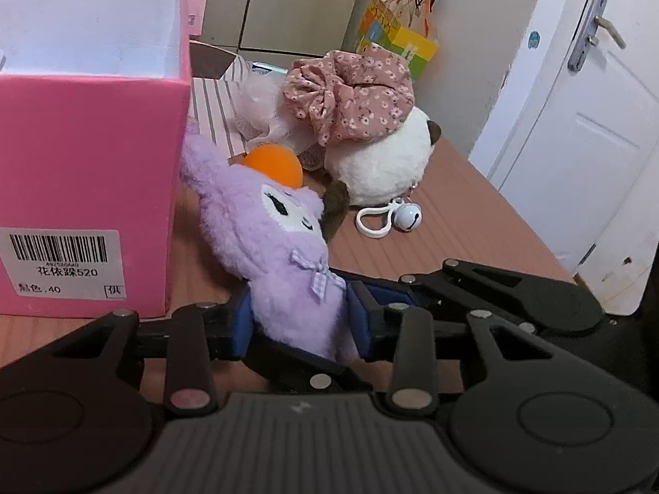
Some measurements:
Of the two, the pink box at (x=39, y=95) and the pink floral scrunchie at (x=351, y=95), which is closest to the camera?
the pink box
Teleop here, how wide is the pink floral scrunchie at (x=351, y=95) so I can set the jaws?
approximately 3.6 in
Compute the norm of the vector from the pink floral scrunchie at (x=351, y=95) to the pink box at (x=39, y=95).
approximately 7.7 in
